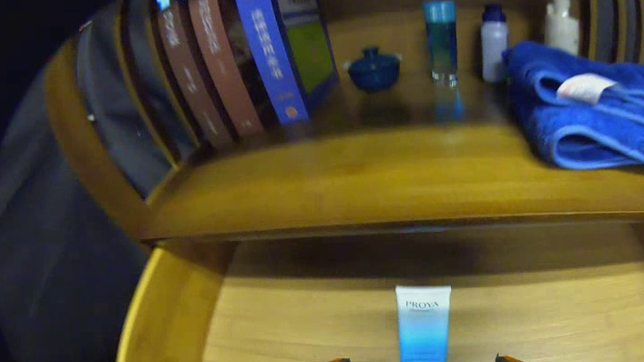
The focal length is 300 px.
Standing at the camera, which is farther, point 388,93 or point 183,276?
point 388,93

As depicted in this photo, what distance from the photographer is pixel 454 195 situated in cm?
17.4

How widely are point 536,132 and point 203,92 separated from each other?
351 mm

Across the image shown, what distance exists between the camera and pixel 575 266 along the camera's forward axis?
18.9 cm

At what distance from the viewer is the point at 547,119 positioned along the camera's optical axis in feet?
0.518

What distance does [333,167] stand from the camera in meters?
0.247

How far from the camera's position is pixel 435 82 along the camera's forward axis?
0.367 meters

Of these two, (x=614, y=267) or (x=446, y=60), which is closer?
(x=614, y=267)

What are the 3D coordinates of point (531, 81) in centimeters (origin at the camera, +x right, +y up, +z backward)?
(14.0, 9.7, -17.1)

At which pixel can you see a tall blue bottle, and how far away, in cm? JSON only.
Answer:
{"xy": [439, 42], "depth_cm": 32.0}

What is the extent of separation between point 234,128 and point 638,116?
42.2cm

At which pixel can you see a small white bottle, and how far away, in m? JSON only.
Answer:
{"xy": [494, 45], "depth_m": 0.296}

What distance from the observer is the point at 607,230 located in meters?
0.203

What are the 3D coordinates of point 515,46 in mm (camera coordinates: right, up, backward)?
(166, 170, -225)

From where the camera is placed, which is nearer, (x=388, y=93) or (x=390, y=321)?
(x=390, y=321)

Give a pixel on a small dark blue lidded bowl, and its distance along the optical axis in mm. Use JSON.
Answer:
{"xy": [373, 70], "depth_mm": 344}

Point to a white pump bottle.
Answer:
[560, 20]

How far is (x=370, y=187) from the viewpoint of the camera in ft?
0.681

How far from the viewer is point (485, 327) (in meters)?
0.181

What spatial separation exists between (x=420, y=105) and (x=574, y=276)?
0.259 meters

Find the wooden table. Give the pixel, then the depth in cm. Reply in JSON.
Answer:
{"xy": [395, 177], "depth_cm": 20.8}

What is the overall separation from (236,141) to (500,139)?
0.997 ft

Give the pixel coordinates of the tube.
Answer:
[422,346]
